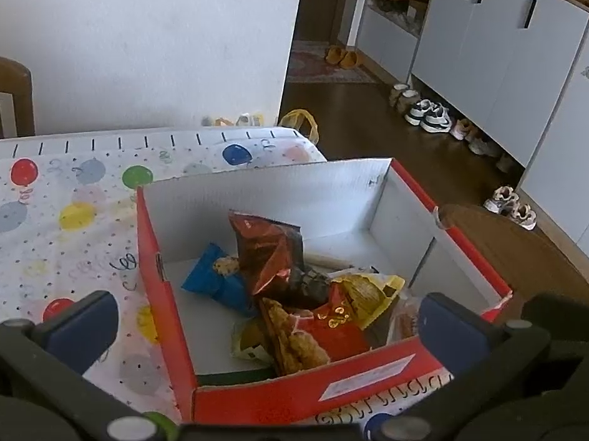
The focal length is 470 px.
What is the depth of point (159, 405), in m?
0.336
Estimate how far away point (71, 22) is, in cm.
106.5
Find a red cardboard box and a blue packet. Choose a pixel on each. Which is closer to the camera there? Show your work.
Red cardboard box: at (359, 211), depth ≈ 52.2 cm
Blue packet: at (209, 279), depth ≈ 41.7 cm
Comparison: 41.7 < 52.2
Closer: blue packet
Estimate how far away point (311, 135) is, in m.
1.389
